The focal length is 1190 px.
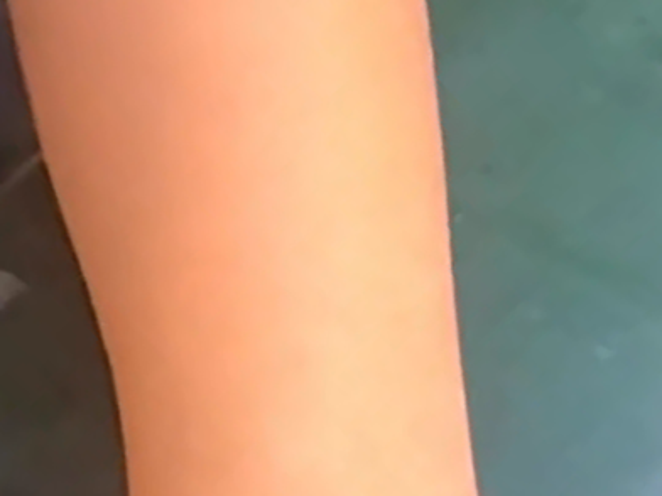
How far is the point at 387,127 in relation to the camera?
22.6cm

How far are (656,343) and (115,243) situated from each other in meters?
0.112

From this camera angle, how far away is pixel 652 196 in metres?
0.269

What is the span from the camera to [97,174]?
9.32 inches

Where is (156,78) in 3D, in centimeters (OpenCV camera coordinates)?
(-3.2, -3.2, 22.9)

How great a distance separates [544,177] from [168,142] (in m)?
0.095

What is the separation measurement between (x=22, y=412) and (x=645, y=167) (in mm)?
147

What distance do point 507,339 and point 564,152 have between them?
0.053 metres

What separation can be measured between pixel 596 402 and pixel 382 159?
0.226 ft

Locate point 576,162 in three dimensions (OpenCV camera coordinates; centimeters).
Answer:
(5.8, -2.0, 27.6)

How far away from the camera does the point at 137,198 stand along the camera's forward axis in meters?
0.220

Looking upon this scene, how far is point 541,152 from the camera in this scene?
27.8 cm

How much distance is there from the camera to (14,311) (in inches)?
10.44

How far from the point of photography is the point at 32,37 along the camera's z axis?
0.257 m

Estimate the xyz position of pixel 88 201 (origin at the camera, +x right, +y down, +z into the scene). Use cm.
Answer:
(-4.6, -0.9, 23.7)

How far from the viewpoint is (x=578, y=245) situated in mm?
263

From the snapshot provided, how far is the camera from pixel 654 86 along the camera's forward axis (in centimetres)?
28.9
